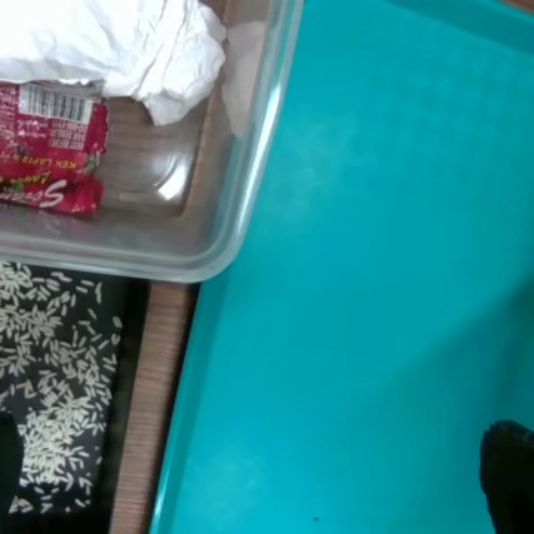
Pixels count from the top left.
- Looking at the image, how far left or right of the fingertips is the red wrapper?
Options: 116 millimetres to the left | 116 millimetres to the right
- 116 millimetres to the left
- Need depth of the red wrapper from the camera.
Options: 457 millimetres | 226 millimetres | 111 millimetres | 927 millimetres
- 226 millimetres
